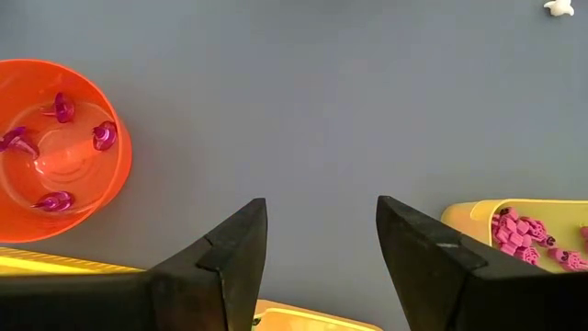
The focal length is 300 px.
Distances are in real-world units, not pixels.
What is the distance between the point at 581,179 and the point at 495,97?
11.9 centimetres

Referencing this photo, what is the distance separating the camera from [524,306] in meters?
0.047

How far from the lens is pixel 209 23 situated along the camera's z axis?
0.842ft

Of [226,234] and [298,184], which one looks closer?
[226,234]

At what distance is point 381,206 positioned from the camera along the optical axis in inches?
4.02

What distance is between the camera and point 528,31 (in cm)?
29.8

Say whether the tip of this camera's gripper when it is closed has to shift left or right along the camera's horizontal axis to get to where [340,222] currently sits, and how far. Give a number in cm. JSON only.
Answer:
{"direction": "right", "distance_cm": 3.0}

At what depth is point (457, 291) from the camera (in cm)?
6.3

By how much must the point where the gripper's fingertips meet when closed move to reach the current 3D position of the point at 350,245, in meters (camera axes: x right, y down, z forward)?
(0.039, 0.050, 0.146)

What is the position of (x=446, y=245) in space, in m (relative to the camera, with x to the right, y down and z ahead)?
(0.036, 0.019, 0.069)

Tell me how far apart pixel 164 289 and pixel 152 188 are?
22.4cm

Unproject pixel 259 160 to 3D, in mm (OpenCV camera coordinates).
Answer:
(-28, -4, 252)

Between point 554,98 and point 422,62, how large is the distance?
5.68 inches

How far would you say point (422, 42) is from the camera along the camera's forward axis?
282 millimetres

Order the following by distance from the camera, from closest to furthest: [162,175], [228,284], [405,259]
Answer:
[228,284]
[405,259]
[162,175]

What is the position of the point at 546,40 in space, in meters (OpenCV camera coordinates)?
(0.258, -0.126, 0.300)

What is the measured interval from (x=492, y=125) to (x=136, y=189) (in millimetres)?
326

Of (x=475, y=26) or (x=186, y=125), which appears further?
(x=475, y=26)

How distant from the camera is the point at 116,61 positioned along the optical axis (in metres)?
0.244

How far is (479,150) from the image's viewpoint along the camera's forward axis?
0.279 meters

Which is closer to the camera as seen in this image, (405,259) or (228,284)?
(228,284)

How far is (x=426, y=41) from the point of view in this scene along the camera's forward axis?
28.2cm

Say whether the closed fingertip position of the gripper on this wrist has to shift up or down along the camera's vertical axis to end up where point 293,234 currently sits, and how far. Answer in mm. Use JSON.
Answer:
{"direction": "down", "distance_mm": 40}

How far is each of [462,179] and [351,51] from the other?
0.156 m

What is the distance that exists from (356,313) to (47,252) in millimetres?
249

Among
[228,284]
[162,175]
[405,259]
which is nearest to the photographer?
[228,284]

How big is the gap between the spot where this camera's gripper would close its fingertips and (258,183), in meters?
0.146
